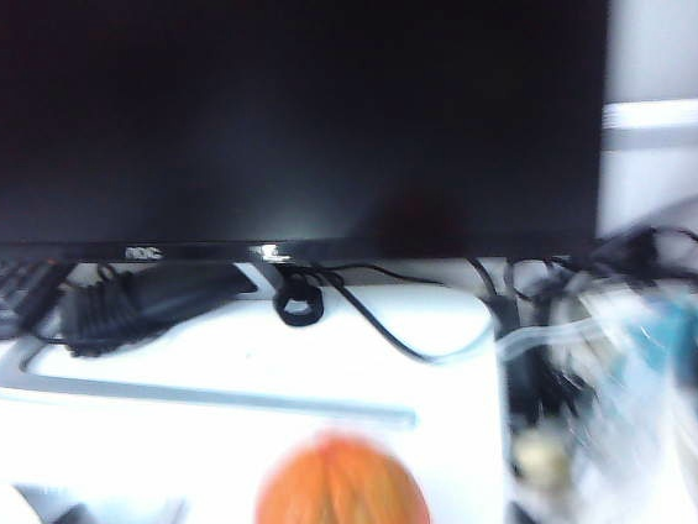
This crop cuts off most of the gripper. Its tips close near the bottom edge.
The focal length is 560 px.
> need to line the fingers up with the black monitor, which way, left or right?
left
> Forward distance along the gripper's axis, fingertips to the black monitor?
0.250 m
